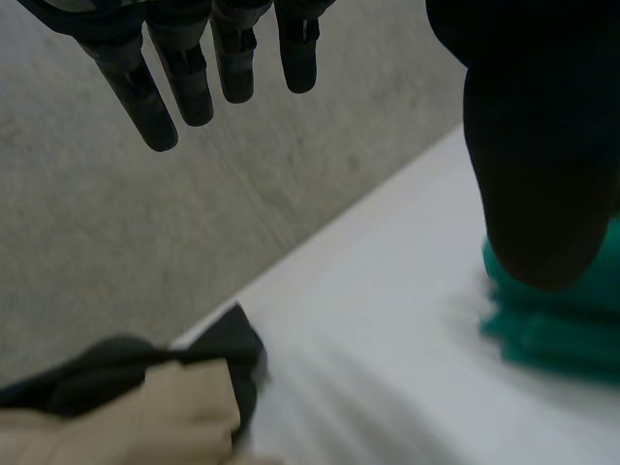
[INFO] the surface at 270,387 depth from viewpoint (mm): 375
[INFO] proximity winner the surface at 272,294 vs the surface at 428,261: surface at 428,261
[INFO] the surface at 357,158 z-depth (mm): 776
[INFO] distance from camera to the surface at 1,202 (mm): 550
